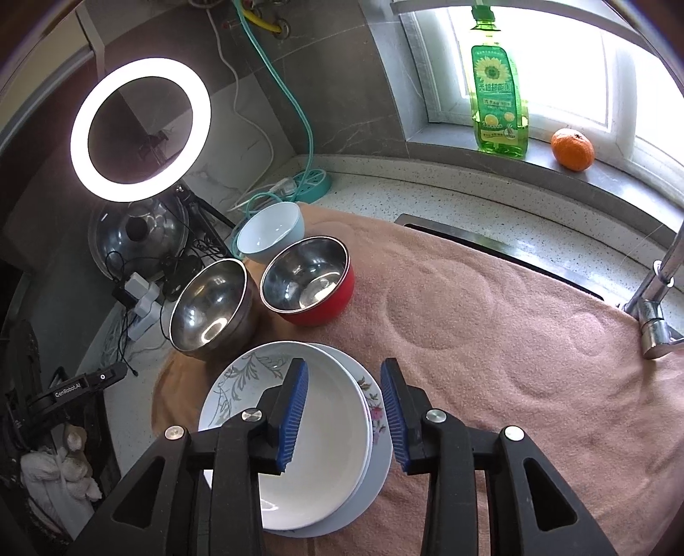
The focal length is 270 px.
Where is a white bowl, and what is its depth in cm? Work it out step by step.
Location: (276, 226)
Endpoints: (242, 252), (300, 211)
Size in the image = sqrt((300 - 242)^2 + (252 - 211)^2) = 71 px
True size: about 10.6 cm
Depth = focal length * true size / size in the image = 270 * 10.6 / 71 = 40.3 cm
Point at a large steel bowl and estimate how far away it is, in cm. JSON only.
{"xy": [214, 317], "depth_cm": 34.0}
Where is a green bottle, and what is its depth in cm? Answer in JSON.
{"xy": [499, 113], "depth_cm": 25.3}
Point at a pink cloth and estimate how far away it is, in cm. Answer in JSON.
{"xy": [502, 344], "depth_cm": 22.2}
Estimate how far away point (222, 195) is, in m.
0.56
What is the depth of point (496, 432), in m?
0.18
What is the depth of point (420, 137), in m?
0.41
